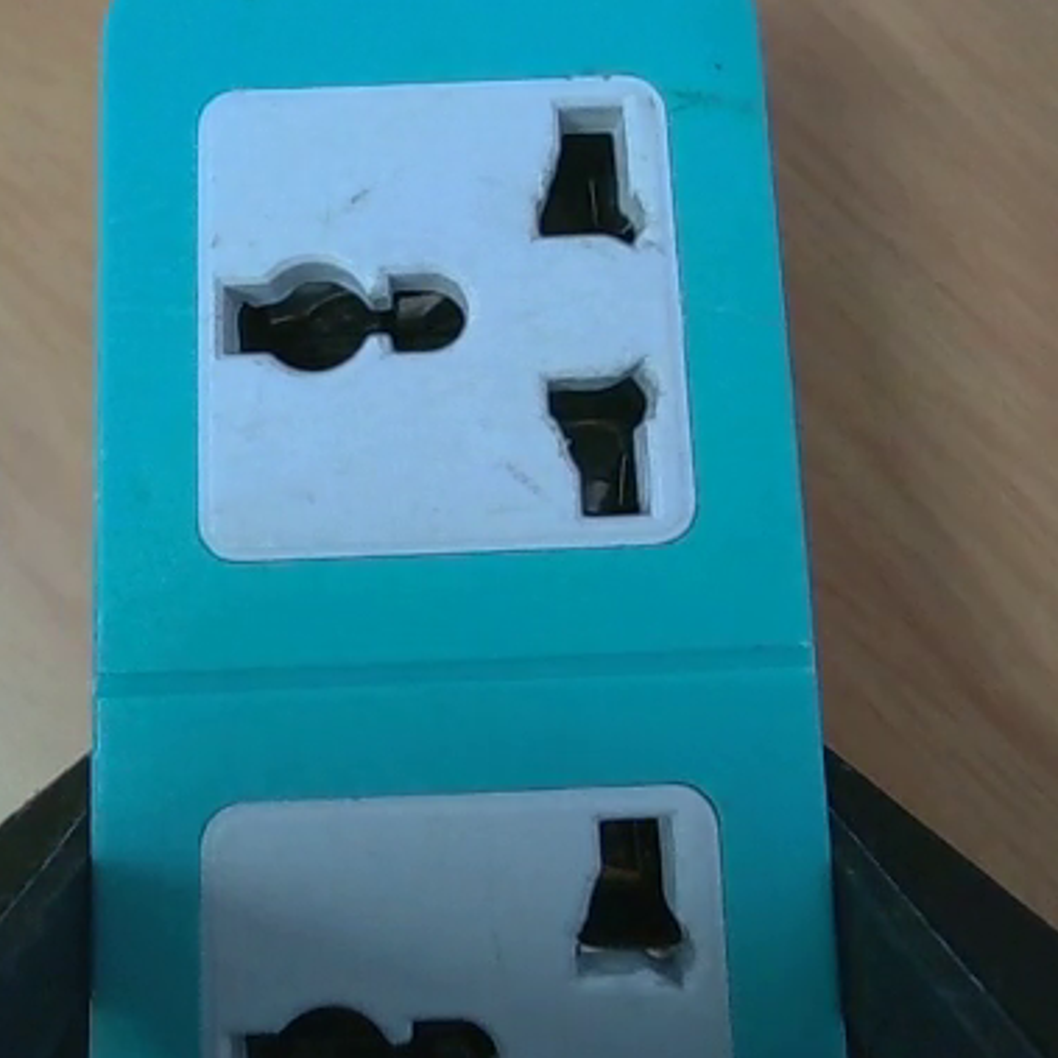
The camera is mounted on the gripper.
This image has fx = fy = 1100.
- Is the socket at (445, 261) more than 2 cm wide from edge to edge?
a. No
b. Yes
- b.
- Which way, up or down in the image, would the socket have to slide to end up at the plug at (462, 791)?
a. up
b. down
- b.
